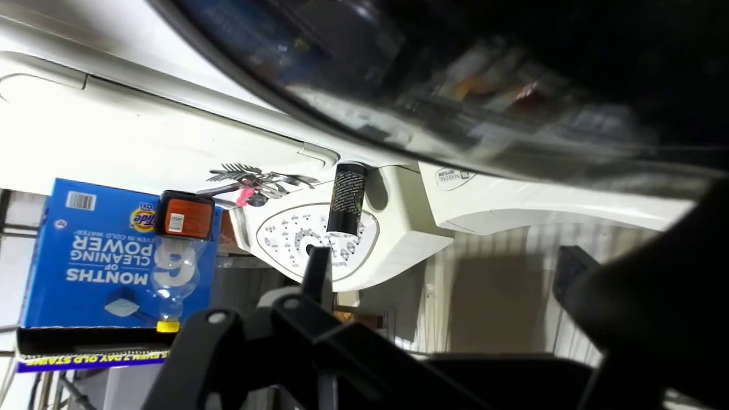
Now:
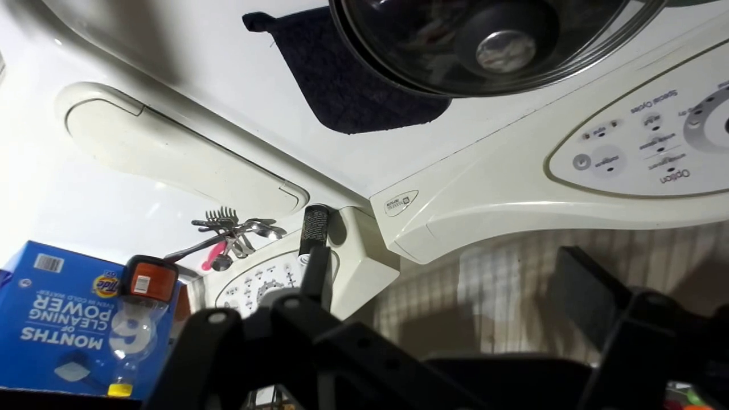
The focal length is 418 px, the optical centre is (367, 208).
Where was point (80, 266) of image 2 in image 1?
[113, 200]
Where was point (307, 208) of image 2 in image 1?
[339, 167]
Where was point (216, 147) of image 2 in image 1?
[203, 115]
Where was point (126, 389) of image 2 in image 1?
[173, 326]
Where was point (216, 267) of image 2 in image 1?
[252, 203]
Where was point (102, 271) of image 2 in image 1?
[137, 204]
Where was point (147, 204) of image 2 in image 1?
[154, 157]
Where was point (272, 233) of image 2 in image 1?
[302, 183]
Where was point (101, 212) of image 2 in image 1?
[111, 161]
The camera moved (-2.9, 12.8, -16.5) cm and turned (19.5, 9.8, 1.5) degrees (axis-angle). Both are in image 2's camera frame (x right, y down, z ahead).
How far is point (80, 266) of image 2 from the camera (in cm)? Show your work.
Same point in image 1: (113, 200)
Lens distortion: small
Without the rotation = (113, 200) rotated by (-19.5, -9.8, -1.5) degrees = (-17, 366)
Parallax in y = 366 - 266 = 100 px
Pixels from centre = 366 - 208 = 158 px
Depth = (focal length * move down - pixels from centre * move ahead) / parallax = (418 * 12.8 - 158 * (-16.5)) / 100 = (5350.4 - (-2607)) / 100 = 7957.4 / 100 = 79.6 cm
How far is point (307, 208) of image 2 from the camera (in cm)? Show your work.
Same point in image 1: (339, 167)
Lens distortion: small
Without the rotation = (339, 167) rotated by (-19.5, -9.8, -1.5) degrees = (264, 314)
Parallax in y = 314 - 208 = 106 px
Pixels from centre = 314 - 208 = 106 px
Depth = (focal length * move down - pixels from centre * move ahead) / parallax = (418 * 12.8 - 106 * (-16.5)) / 106 = (5350.4 - (-1749)) / 106 = 7099.4 / 106 = 67.0 cm
